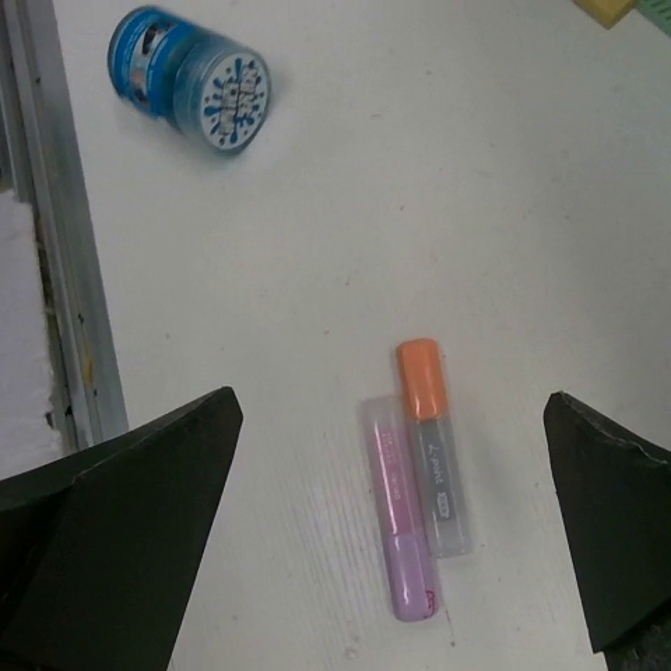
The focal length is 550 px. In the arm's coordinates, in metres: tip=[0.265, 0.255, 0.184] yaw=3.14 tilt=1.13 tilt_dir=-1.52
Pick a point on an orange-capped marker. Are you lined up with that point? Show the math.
Orange-capped marker: at (435, 462)
Where the gripper would land if lowered vertically: (437, 441)
Offset right in the picture ≈ -0.001 m
Offset up in the picture ≈ -0.011 m
Picture right, in the arm's axes = (cos(yaw), sin(yaw)) = (cos(3.14), sin(3.14)) = (-1.000, 0.002)
Picture up, in the arm's axes = (-sin(yaw), cos(yaw)) = (-0.002, -1.000)
Move = offset right · picture right + offset up · picture up = -0.001 · (-1.000, 0.002) + (-0.011) · (-0.002, -1.000) = (0.001, 0.011) m
New position = tip + move = (0.265, 0.255) + (0.001, 0.011) = (0.266, 0.266) m
Distance to move = √(0.001² + 0.011²) = 0.011 m
Lined up (within 0.02 m)? 0.011 < 0.02, so yes
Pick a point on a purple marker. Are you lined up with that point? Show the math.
Purple marker: at (403, 524)
Where the gripper would land if lowered vertically: (437, 441)
Offset right in the picture ≈ -0.018 m
Offset up in the picture ≈ -0.044 m
Picture right, in the arm's axes = (cos(yaw), sin(yaw)) = (cos(3.14), sin(3.14)) = (-1.000, 0.002)
Picture up, in the arm's axes = (-sin(yaw), cos(yaw)) = (-0.002, -1.000)
Move = offset right · picture right + offset up · picture up = -0.018 · (-1.000, 0.002) + (-0.044) · (-0.002, -1.000) = (0.018, 0.044) m
New position = tip + move = (0.265, 0.255) + (0.018, 0.044) = (0.283, 0.299) m
Distance to move = √(0.018² + 0.044²) = 0.048 m
Lined up (within 0.02 m)? 0.048 ≥ 0.02, so no
